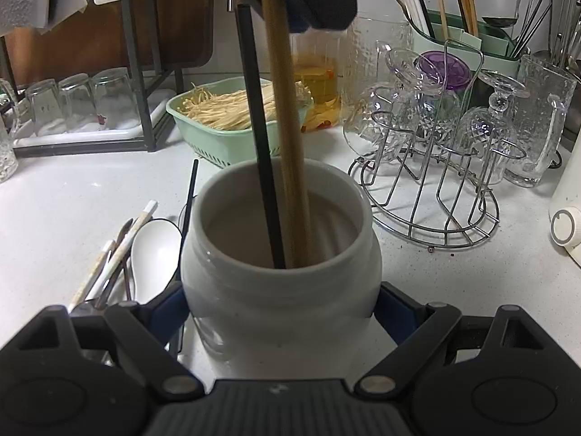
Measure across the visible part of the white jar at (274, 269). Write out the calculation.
Actual size ≈ 6.7 cm
Edge pixels: (182, 271), (381, 268)
Apparent size = √((381 − 182)² + (271 − 268)²) = 199 px
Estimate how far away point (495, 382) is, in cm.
4.8
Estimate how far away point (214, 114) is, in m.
0.356
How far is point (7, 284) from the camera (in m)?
0.228
